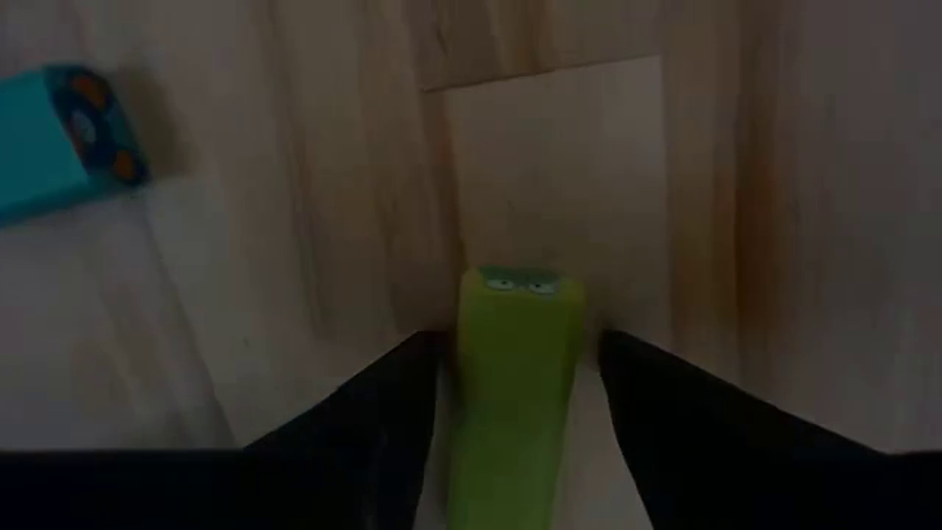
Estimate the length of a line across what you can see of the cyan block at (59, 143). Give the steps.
Actual size ≈ 2.4 cm
Edge pixels: (37, 69), (77, 203)
Size in pixels = √((77 - 37)² + (203 - 69)²) = 140 px
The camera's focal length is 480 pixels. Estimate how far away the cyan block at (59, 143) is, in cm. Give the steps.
Depth = focal length · actual size / size in pixels = 480 · 2.4 / 140 = 8.2 cm
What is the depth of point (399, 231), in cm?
9.7
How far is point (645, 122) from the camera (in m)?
0.09
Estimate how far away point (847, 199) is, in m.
0.09
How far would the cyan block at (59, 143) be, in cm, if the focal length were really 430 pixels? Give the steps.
Depth = focal length · actual size / size in pixels = 430 · 2.4 / 140 = 7.4 cm
